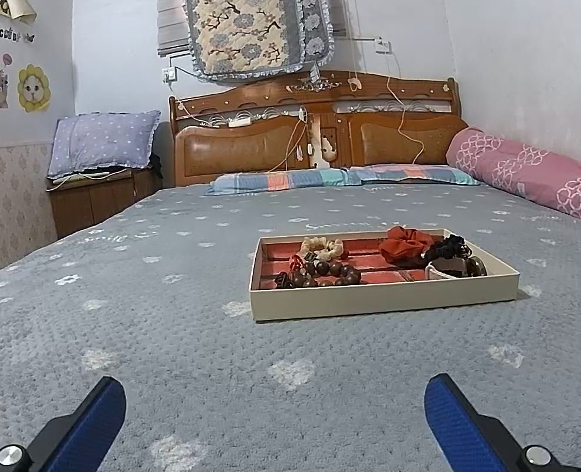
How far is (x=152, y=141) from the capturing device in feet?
6.970

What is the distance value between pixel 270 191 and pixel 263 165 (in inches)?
17.49

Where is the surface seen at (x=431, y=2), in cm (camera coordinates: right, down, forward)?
(95.2, -159.3, 195.1)

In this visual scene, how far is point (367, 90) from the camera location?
2070mm

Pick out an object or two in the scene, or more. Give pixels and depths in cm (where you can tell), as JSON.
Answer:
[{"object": "dark wooden bead bracelet", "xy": [329, 275]}, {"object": "pale bead bracelet", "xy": [323, 247]}, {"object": "cream jewelry tray", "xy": [382, 301], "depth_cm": 38.3}, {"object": "wooden headboard", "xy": [314, 132], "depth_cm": 203.1}, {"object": "orange scrunchie", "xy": [406, 244], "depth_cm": 50.4}, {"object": "purple pillow", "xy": [99, 162], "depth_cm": 179.8}]

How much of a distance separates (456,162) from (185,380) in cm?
188.3

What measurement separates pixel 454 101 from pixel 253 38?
1299 millimetres

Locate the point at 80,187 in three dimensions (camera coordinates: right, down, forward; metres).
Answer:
(-1.176, -0.306, 1.809)

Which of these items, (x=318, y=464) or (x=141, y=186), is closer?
(x=318, y=464)

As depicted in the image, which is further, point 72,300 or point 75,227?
point 75,227

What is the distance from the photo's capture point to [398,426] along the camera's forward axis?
215 mm

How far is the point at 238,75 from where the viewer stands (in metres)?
2.014

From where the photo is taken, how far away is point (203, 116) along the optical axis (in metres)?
2.111

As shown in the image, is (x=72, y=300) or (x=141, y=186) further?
(x=141, y=186)

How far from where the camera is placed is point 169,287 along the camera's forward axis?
19.45 inches

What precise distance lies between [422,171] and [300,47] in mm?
1006

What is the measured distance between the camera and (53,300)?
449 mm

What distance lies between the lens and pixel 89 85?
2.078 meters
